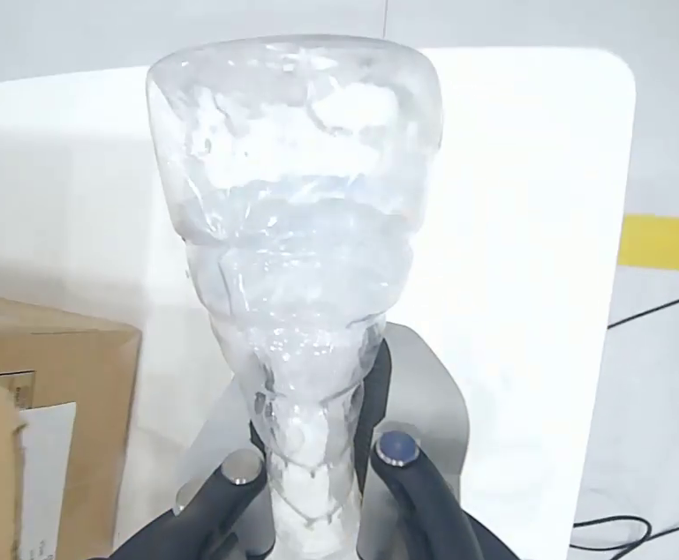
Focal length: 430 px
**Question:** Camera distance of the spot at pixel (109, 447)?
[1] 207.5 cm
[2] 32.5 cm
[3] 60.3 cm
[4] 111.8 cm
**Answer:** 2

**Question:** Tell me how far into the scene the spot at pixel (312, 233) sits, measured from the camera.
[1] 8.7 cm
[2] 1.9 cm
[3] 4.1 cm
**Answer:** 1

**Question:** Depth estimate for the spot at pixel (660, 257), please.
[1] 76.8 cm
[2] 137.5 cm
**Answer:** 1

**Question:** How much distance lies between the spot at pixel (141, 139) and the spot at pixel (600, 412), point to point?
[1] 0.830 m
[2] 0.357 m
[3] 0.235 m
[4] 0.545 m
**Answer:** 1

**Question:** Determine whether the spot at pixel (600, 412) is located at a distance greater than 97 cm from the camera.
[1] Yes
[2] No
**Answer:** 2

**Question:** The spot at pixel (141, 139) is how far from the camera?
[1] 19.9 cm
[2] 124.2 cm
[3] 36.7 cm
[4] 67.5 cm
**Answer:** 3

